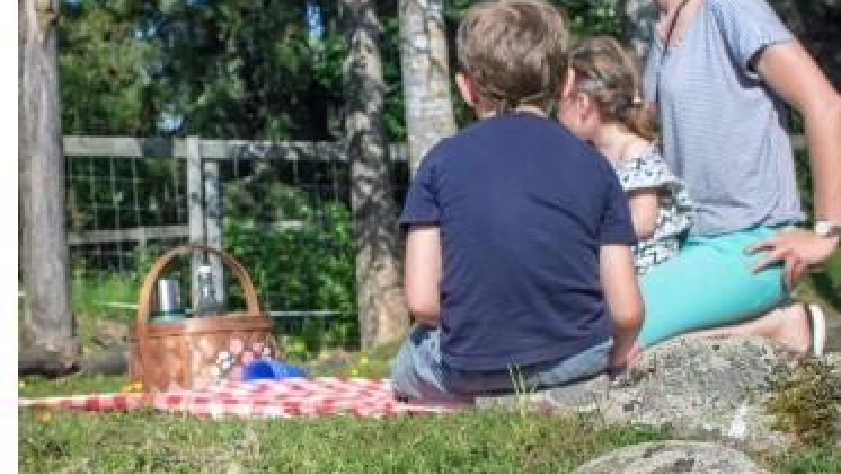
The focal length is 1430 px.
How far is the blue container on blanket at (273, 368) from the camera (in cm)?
660.5
